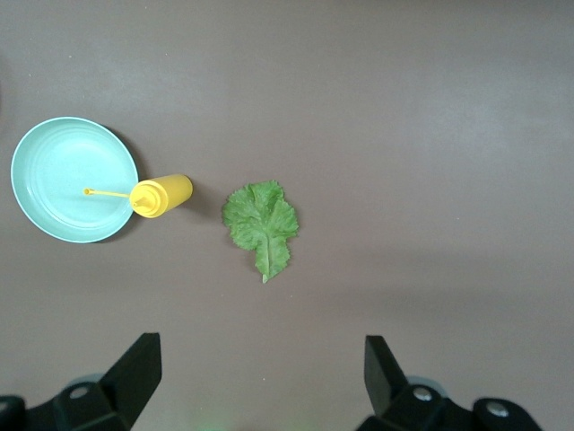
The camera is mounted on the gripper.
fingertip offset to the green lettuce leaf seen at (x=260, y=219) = 1 inch to the left / 0 inches up / 16 inches forward
